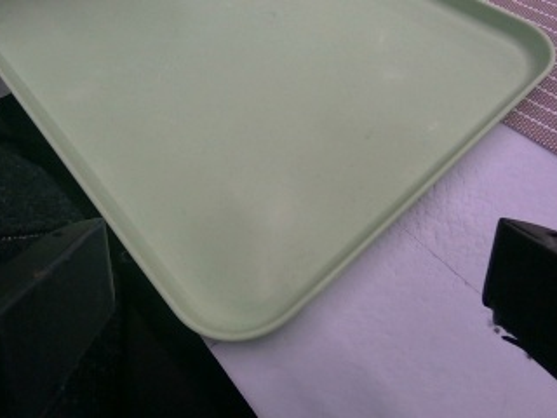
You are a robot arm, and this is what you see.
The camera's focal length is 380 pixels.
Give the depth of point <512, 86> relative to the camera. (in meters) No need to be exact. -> 0.23 m.
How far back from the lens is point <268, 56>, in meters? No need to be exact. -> 0.25 m.
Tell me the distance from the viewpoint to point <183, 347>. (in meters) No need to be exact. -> 0.17 m.
